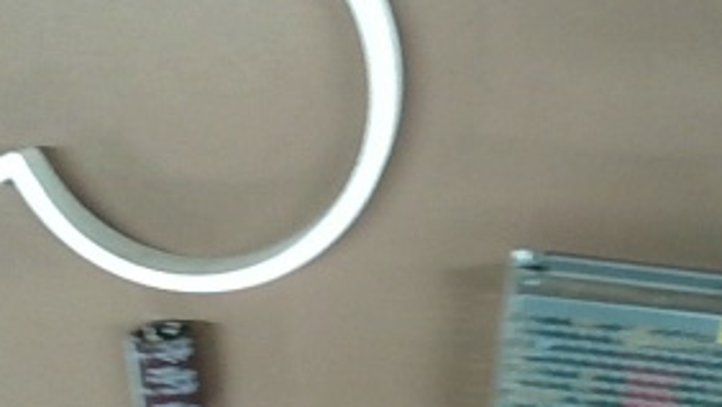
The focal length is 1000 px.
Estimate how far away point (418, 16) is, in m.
0.39
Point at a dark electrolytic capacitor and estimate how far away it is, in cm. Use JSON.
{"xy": [167, 377], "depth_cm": 41.1}
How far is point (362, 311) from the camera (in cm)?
42.3
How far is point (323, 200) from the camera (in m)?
0.41
